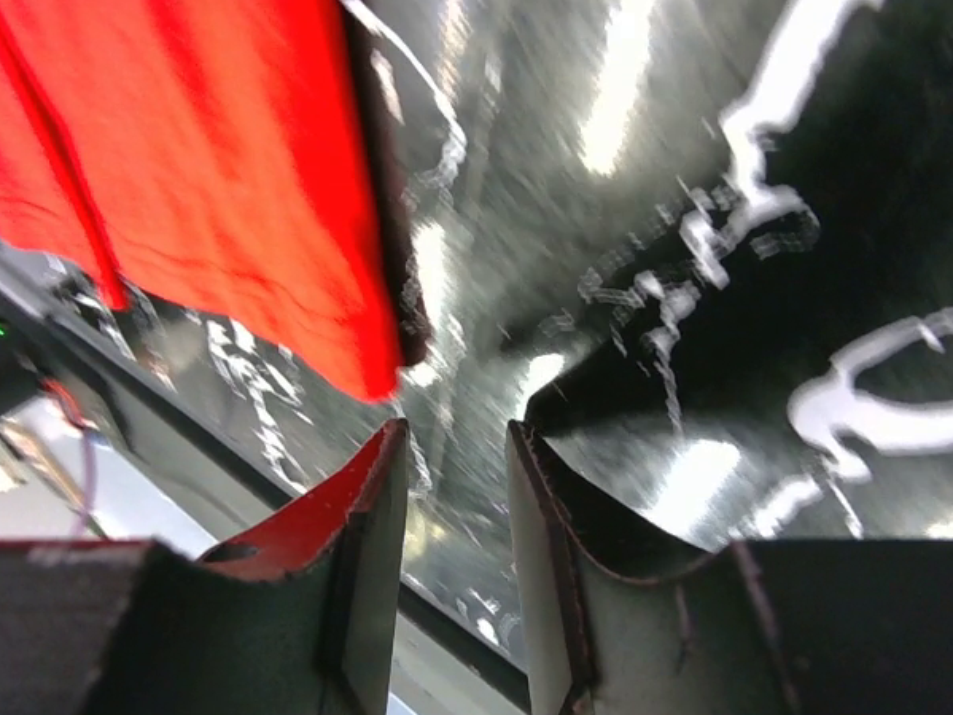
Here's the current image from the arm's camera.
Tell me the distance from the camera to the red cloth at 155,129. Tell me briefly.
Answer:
Roughly 16.1 centimeters from the viewpoint.
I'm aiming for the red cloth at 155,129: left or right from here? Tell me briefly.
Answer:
The red cloth at 155,129? left.
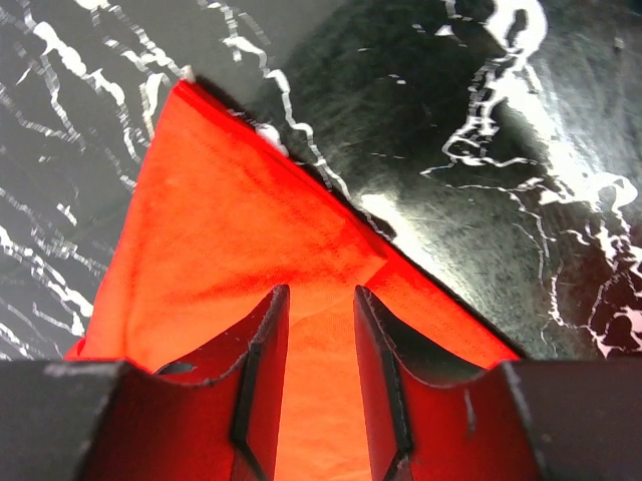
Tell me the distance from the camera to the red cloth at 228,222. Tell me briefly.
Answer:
Roughly 20.5 centimeters from the viewpoint.
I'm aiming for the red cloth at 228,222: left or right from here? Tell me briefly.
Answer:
The red cloth at 228,222? left.
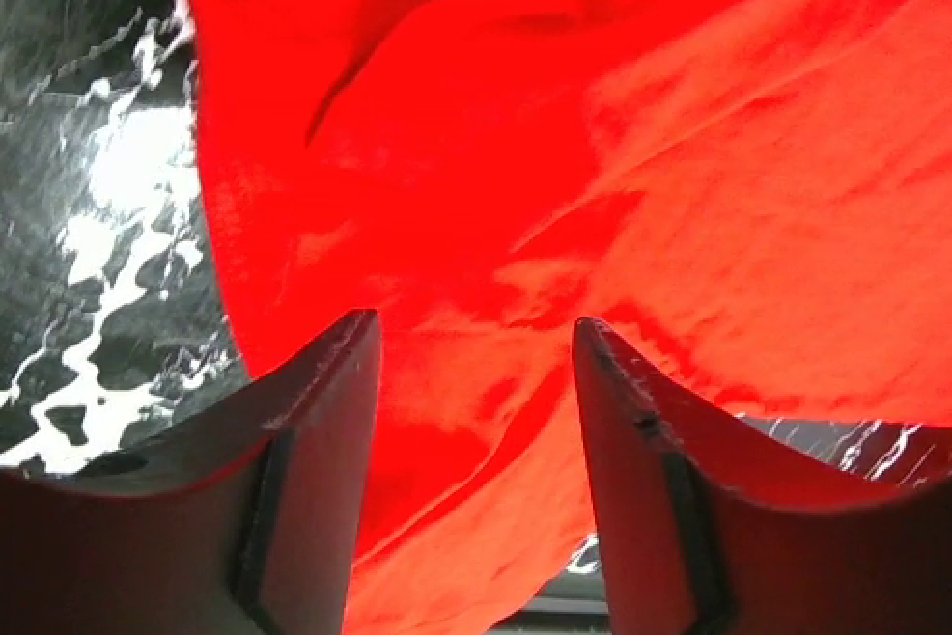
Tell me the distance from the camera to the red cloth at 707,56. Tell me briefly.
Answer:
Roughly 23.5 centimeters from the viewpoint.
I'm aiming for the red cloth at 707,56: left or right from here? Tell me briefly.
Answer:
The red cloth at 707,56? right.
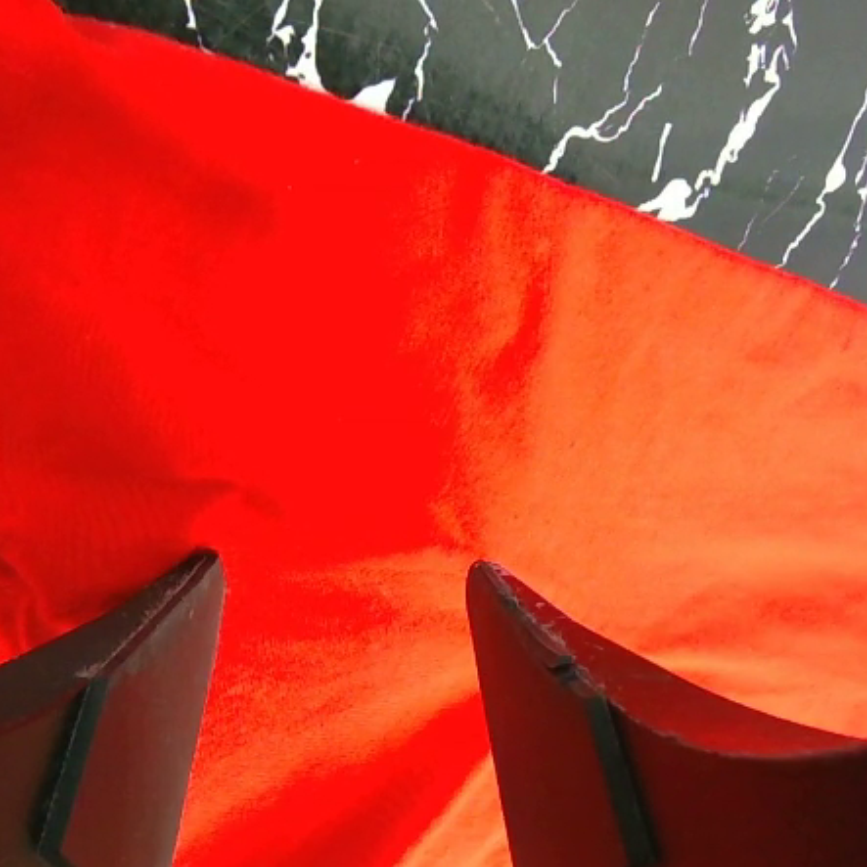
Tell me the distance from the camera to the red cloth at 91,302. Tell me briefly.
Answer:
Roughly 11.5 centimeters from the viewpoint.
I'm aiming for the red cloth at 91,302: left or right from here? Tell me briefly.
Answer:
The red cloth at 91,302? left.
